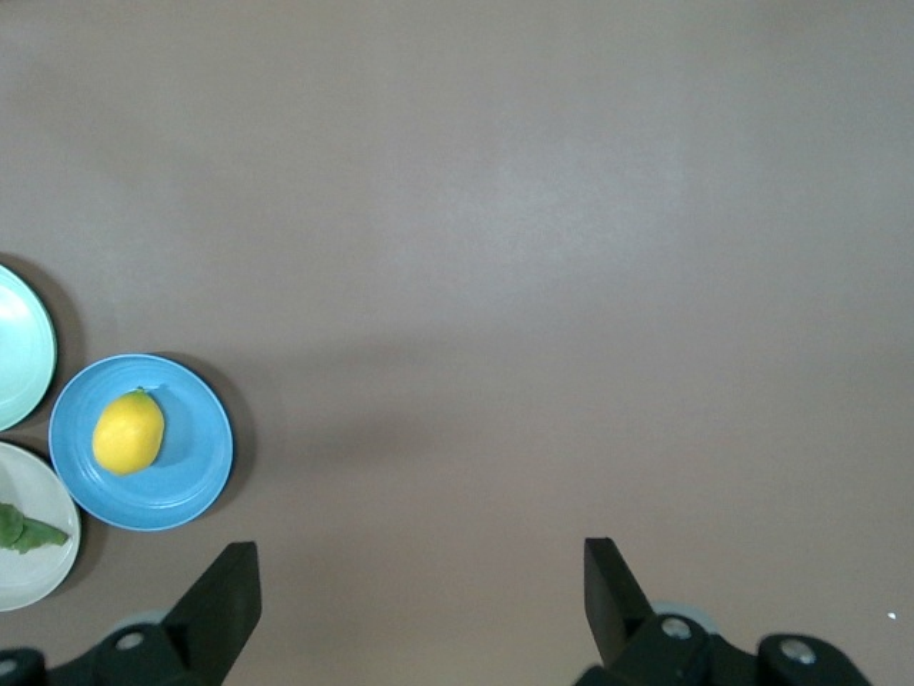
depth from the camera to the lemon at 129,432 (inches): 21.8
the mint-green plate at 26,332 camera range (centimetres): 58.6
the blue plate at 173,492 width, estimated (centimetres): 19.4
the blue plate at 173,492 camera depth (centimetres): 61.6
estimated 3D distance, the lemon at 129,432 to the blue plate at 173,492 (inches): 3.9
